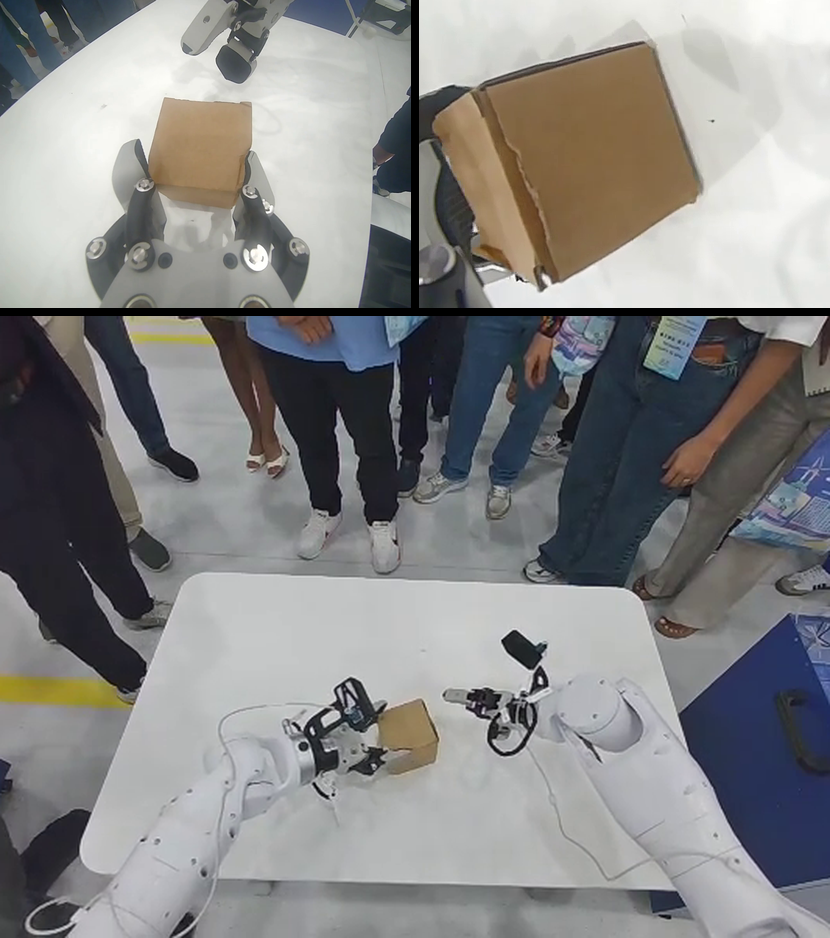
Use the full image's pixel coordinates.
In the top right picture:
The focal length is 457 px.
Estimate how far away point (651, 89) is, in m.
0.207
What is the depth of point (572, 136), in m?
0.182
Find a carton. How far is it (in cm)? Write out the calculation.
Location: (589, 156)
Endpoints: (536, 65), (604, 257)
Apparent size = sqrt((604 - 536)^2 + (257 - 65)^2) = 204 px
Real size: about 8.4 cm
Depth = focal length * real size / apparent size = 457 * 8.4 / 204 = 18.8 cm
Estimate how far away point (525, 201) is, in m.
0.172
